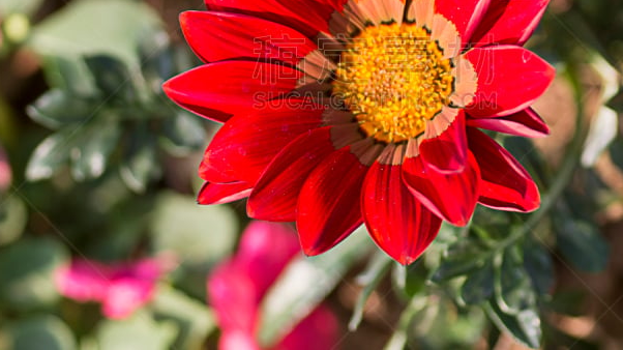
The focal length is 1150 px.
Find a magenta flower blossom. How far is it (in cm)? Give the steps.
Pixel: (113, 283)
Endpoints: (56, 286), (175, 266)
Apparent span = √((175 − 56)² + (286 − 266)²) = 121 px
Physical span ≈ 3.0 cm
Depth = focal length × physical span / apparent span = 1150 × 3.0 / 121 = 28.5 cm
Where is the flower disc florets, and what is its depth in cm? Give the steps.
Pixel: (393, 81)
Endpoints: (385, 24), (403, 140)
Apparent span = √((403 − 385)² + (140 − 24)²) = 117 px
Physical span ≈ 2.2 cm
Depth = focal length × physical span / apparent span = 1150 × 2.2 / 117 = 21.6 cm
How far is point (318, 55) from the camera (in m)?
0.220
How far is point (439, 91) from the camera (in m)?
0.215
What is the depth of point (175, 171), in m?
0.345
